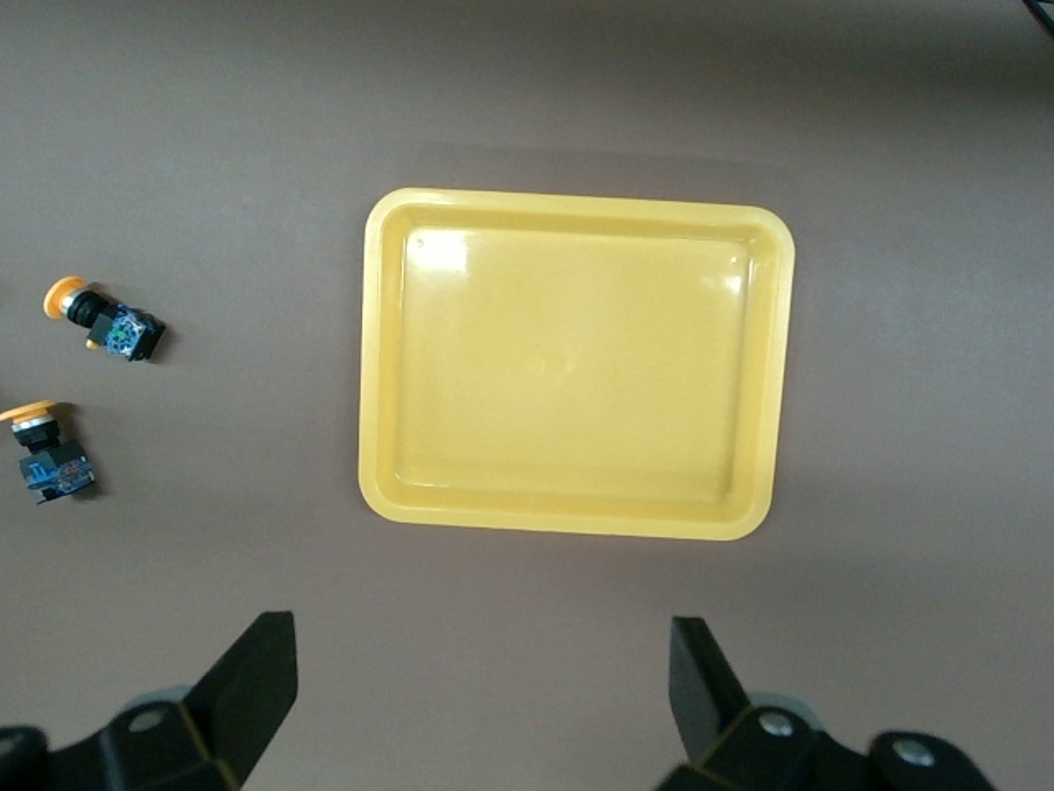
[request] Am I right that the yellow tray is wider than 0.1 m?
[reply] yes
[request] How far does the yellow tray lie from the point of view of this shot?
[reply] 0.530 m
